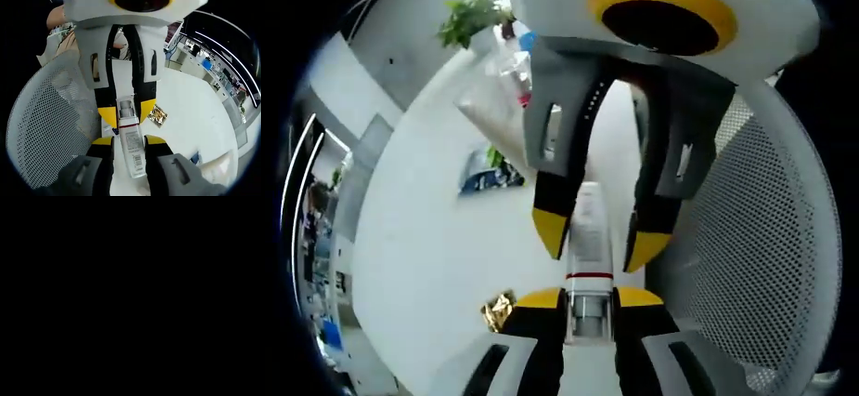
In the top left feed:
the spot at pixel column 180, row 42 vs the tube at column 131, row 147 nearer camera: the tube at column 131, row 147
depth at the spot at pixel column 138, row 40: 65mm
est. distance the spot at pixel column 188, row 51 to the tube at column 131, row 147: 4095mm
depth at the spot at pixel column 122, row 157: 163mm
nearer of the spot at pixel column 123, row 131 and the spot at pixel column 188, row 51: the spot at pixel column 123, row 131
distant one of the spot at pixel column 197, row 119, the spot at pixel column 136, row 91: the spot at pixel column 197, row 119
